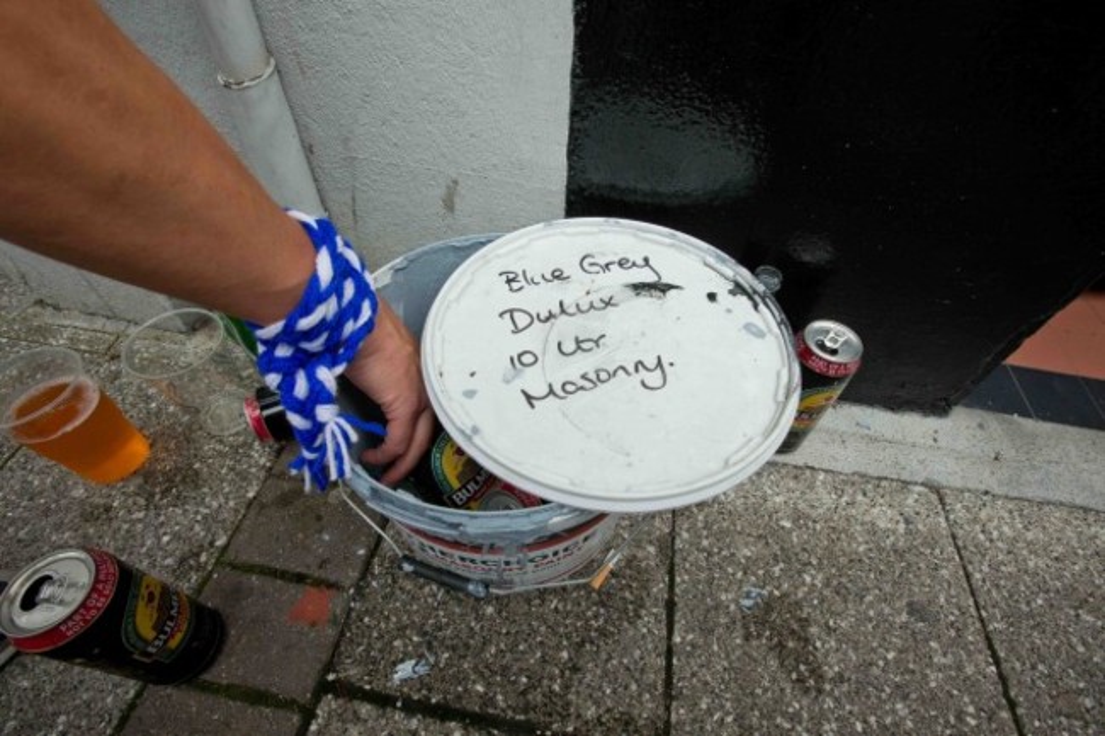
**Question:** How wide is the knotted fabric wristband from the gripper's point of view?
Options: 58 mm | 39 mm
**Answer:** 58 mm

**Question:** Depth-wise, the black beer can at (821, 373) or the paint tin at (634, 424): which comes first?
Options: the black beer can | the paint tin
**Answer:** the paint tin

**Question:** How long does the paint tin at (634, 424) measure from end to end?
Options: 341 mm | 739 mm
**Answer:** 341 mm

